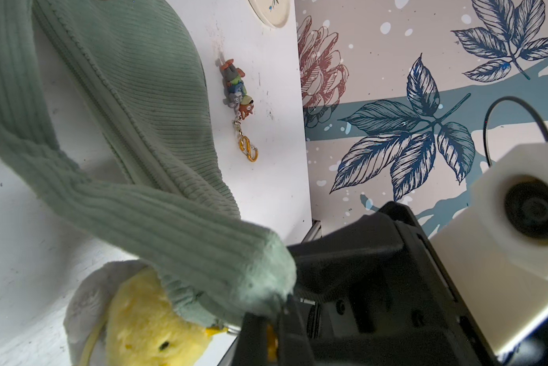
- If I rotate the picture 90 degrees clockwise, is the gripper below or above the yellow plush chick at column 156, row 345? Return JSON.
- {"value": "below"}
- Say someone nudges the sage-green ribbed bag at column 122, row 41 straight toward the middle of the picture. Would it slide right or left? Return JSON.
- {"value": "right"}
